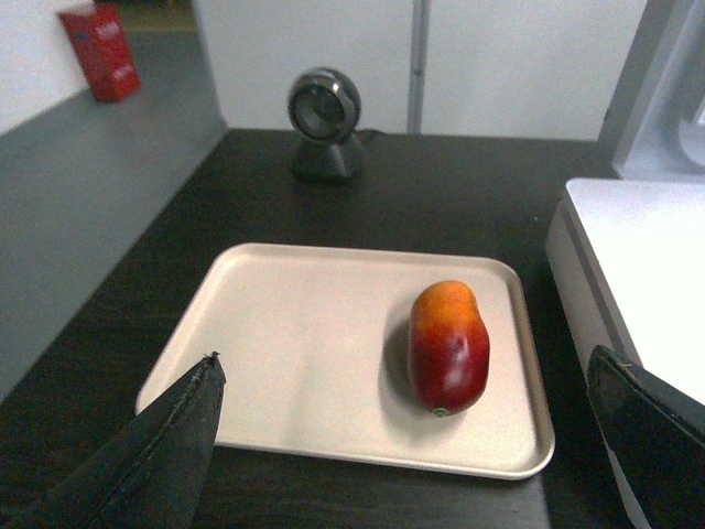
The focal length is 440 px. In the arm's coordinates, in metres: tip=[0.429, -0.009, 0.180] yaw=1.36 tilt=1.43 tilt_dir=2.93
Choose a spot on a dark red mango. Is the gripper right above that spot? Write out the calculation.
Dark red mango: pixel (448, 347)
Going straight down, the gripper lands: below the picture
Error right in the picture ≈ 0.052 m
Error up in the picture ≈ 0.143 m
Picture right, in the arm's axes = (cos(yaw), sin(yaw)) = (cos(1.36), sin(1.36)) = (0.209, 0.978)
Picture up, in the arm's axes = (-sin(yaw), cos(yaw)) = (-0.978, 0.209)
Move = error right * picture right + error up * picture up = 0.052 * (0.209, 0.978) + 0.143 * (-0.978, 0.209) = (-0.129, 0.081) m
New position = tip + move = (0.429, -0.009) + (-0.129, 0.081) = (0.300, 0.072) m
Length of the move = sqrt((-0.129)^2 + 0.081^2) = 0.152 m
Lined up (within 0.02 m)? 0.152 >= 0.02, so no
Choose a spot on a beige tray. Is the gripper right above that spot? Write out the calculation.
Beige tray: pixel (299, 332)
Going straight down, the gripper lands: below the picture
Error right in the picture ≈ -0.063 m
Error up in the picture ≈ 0.210 m
Picture right, in the arm's axes = (cos(yaw), sin(yaw)) = (cos(1.36), sin(1.36)) = (0.209, 0.978)
Picture up, in the arm's axes = (-sin(yaw), cos(yaw)) = (-0.978, 0.209)
Move = error right * picture right + error up * picture up = -0.063 * (0.209, 0.978) + 0.210 * (-0.978, 0.209) = (-0.219, -0.018) m
New position = tip + move = (0.429, -0.009) + (-0.219, -0.018) = (0.210, -0.027) m
Length of the move = sqrt((-0.219)^2 + (-0.018)^2) = 0.220 m
Lined up (within 0.02 m)? 0.220 >= 0.02, so no
